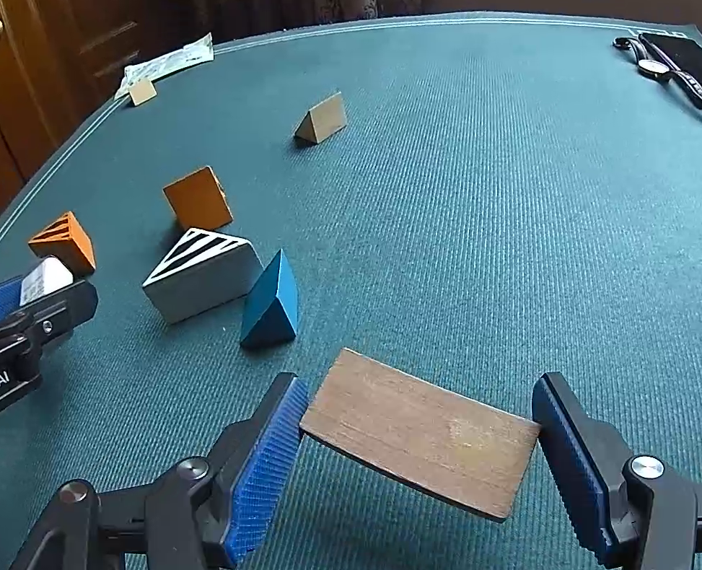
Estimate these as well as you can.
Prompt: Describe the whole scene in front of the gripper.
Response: A gripper with blue ridged pads is positioned around a flat brown wooden block above a teal, ribbed surface. Orange, blue, grey and plain wood-coloured blocks are spread out beyond it, and part of another gripper shows at the left edge. A pale packet lies at the far left, with a wristwatch and a dark flat object at the far right.

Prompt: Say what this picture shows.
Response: It shows a robotic gripper with a wooden block between its jaws over a teal surface scattered with coloured blocks.

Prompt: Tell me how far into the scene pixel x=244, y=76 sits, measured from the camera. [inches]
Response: 16.8 inches.

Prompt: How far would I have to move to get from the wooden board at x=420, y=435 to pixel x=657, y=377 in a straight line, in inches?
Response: 4.2 inches.

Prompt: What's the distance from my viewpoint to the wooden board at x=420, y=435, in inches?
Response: 4.1 inches.

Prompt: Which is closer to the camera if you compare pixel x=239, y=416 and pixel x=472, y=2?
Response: Pixel x=239, y=416.

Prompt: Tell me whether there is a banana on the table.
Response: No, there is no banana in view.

